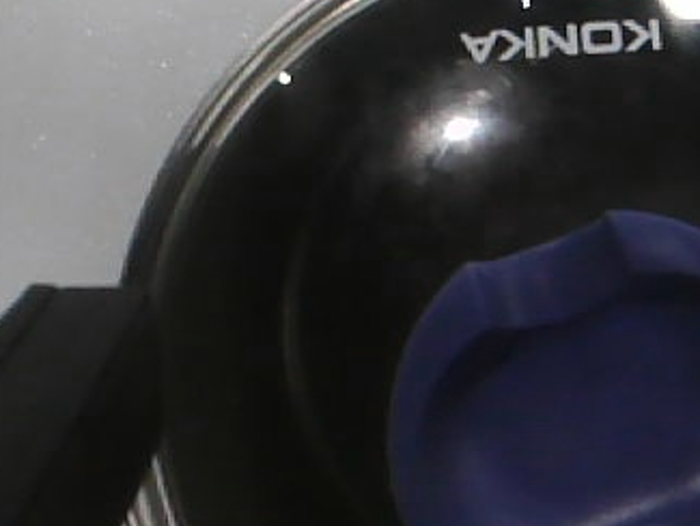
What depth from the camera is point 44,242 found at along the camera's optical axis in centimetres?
30.7

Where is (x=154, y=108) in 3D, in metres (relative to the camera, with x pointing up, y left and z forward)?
(0.043, 0.054, 0.301)

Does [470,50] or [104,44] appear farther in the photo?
[104,44]

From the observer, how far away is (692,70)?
0.183 m

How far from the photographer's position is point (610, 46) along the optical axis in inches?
7.27

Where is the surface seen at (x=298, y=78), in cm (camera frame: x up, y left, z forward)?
(3.5, 1.0, 20.2)

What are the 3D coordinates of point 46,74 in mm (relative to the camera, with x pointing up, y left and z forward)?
(53, 84, 305)

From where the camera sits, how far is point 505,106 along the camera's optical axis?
0.188 meters

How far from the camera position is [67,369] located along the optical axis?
95 millimetres

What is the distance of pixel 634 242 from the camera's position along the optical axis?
147 mm

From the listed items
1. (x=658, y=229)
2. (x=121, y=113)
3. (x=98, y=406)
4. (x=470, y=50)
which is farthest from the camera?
(x=121, y=113)

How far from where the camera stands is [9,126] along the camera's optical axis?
308mm

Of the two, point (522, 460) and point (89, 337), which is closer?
point (89, 337)

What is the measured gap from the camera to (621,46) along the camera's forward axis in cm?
18.4

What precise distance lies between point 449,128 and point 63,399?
0.114 meters

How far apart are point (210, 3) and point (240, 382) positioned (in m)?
0.131

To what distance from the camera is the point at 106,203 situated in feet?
0.997

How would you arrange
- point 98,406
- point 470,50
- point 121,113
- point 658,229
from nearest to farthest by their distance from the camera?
point 98,406, point 658,229, point 470,50, point 121,113

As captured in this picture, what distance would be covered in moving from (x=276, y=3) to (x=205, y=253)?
0.361 feet

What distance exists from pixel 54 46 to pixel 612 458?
0.702 ft

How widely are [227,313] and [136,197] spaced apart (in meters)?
0.105

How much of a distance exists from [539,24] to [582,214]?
36 millimetres
